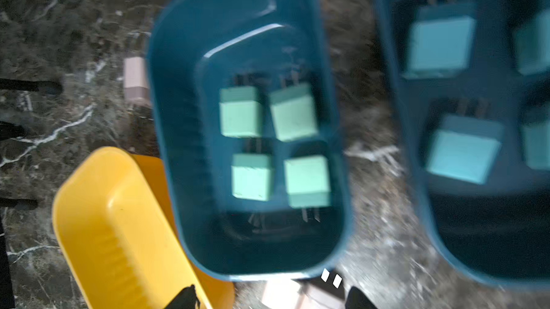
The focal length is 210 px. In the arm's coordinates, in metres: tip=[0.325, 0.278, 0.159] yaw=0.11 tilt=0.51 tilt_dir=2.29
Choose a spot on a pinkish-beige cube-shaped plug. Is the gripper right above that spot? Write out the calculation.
Pinkish-beige cube-shaped plug: at (135, 74)
Going straight down, the gripper lands at: (308, 218)
Offset right in the image ≈ -0.189 m
Offset up in the image ≈ 0.149 m
Image right, in the arm's axes = (cos(yaw), sin(yaw)) = (cos(0.11), sin(0.11)) = (0.994, 0.110)
Image up, in the arm's axes = (-sin(yaw), cos(yaw)) = (-0.110, 0.994)
Move = offset right × image right + offset up × image up = -0.189 × (0.994, 0.110) + 0.149 × (-0.110, 0.994) = (-0.204, 0.127) m
Goal = tip + move = (0.325, 0.278) + (-0.204, 0.127) = (0.121, 0.405) m
Distance to move = √((-0.204)² + 0.127²) = 0.240 m
Lined up (within 0.02 m)? 0.240 ≥ 0.02, so no
